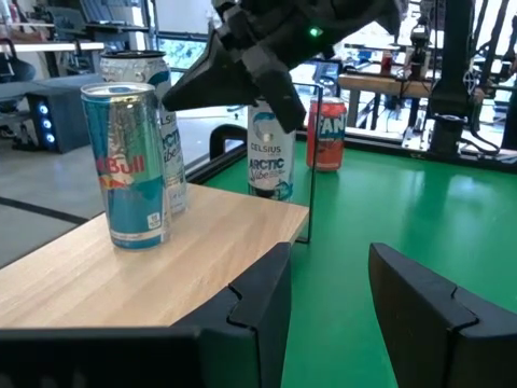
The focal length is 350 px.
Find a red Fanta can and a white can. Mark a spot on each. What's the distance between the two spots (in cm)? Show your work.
Red Fanta can: pixel (334, 112), depth ≈ 59.9 cm
White can: pixel (269, 141), depth ≈ 41.1 cm
Gap in the image plane ≈ 12.4 cm
Depth gap = 59.9 − 41.1 = 18.8 cm
Distance = √(gap in the image plane² + depth gap²) = √(12.4² + 18.8²) = 22.5 cm
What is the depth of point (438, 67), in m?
0.627
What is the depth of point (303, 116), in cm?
25.1
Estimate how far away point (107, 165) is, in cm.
27.8
